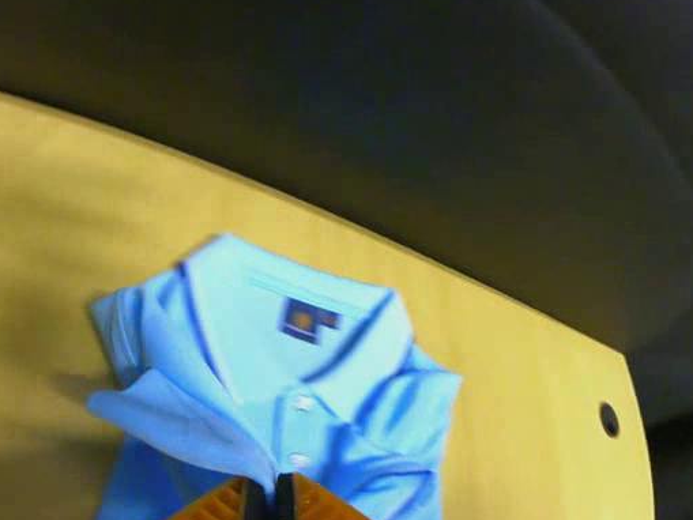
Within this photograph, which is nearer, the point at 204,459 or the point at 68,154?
the point at 204,459

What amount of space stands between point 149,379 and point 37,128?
25.3 cm

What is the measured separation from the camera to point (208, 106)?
0.255m

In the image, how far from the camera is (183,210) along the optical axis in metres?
0.292

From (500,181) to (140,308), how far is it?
0.235m

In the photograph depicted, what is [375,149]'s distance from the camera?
0.885 ft

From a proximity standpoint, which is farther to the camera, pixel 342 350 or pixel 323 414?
pixel 342 350

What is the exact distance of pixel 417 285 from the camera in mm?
371

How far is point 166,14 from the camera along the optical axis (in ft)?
0.587

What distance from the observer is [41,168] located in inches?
9.54

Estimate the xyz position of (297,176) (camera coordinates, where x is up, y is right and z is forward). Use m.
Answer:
(0.071, -0.035, 0.319)

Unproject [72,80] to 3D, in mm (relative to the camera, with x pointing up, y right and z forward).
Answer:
(146, -181, 233)

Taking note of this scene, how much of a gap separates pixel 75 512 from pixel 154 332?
0.107 m

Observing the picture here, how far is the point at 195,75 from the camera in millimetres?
227

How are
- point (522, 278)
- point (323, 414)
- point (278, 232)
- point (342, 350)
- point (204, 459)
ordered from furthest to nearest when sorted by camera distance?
1. point (522, 278)
2. point (278, 232)
3. point (342, 350)
4. point (323, 414)
5. point (204, 459)

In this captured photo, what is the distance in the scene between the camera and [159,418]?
0.147 meters

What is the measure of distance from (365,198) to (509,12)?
0.196 metres

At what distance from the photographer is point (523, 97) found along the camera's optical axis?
206 millimetres

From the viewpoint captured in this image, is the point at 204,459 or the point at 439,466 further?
the point at 439,466

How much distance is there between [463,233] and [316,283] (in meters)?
0.130

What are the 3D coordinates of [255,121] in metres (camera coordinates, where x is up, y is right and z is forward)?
(0.102, -0.056, 0.265)

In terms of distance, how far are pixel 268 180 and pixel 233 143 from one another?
5.0cm

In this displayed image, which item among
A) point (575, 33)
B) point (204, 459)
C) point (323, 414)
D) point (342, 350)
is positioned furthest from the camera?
point (342, 350)
